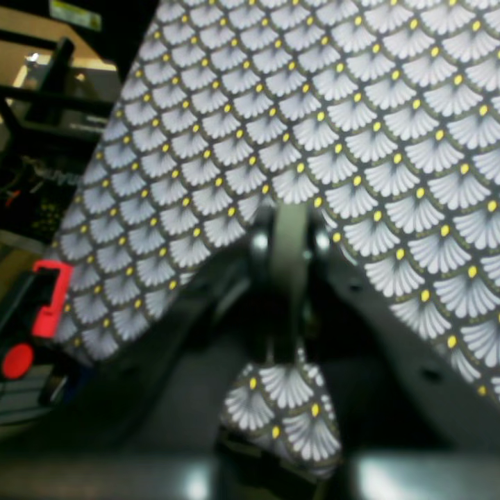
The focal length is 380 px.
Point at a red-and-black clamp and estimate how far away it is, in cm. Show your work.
Pixel: (14, 341)
Opposite edges: (3, 380), (27, 271)
Apparent size = √((27 - 3)² + (380 - 271)²) = 112 px
Real size ≈ 7.3 cm
Distance from the camera = focal length × real size / apparent size = 380 × 7.3 / 112 = 24.8 cm
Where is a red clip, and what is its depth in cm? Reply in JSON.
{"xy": [51, 311], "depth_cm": 27.9}
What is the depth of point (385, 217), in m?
0.230
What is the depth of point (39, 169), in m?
1.014
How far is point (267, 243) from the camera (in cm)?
9.8
